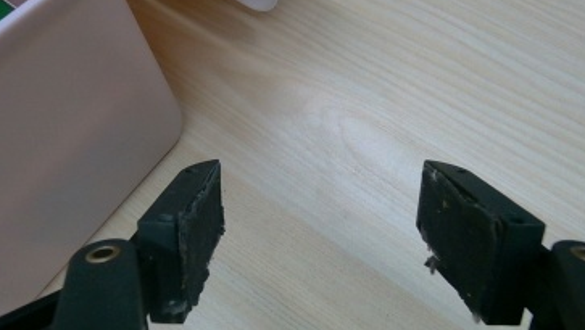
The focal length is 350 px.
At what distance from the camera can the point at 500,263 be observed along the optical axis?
0.07 metres

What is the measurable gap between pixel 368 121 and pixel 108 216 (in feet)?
0.54

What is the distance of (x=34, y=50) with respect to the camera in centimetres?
10.1

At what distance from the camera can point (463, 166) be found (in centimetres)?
21.7

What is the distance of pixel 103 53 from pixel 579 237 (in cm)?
26.1

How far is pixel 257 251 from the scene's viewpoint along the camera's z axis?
0.646 feet

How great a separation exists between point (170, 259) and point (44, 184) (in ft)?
0.33

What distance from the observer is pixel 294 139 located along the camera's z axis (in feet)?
0.72

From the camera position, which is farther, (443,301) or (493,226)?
(443,301)

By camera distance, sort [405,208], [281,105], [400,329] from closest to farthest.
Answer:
[400,329]
[405,208]
[281,105]

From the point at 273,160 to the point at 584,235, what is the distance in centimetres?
18.8

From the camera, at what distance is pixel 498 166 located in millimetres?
218

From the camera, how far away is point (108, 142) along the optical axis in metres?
0.16

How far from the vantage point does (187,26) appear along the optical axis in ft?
0.81

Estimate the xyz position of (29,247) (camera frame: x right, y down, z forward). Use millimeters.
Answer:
(-115, 36, 151)

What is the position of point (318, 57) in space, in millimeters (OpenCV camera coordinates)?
(18, -74, 241)

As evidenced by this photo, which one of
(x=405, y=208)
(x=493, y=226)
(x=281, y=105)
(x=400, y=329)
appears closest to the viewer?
(x=493, y=226)

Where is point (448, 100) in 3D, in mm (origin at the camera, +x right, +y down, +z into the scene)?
(104, -43, 233)

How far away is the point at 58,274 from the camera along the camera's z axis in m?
0.19

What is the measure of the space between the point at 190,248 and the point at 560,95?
0.27 metres

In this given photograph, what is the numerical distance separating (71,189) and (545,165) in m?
0.27

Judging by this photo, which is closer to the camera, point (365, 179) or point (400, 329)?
point (400, 329)

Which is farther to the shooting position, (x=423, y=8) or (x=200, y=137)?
(x=423, y=8)
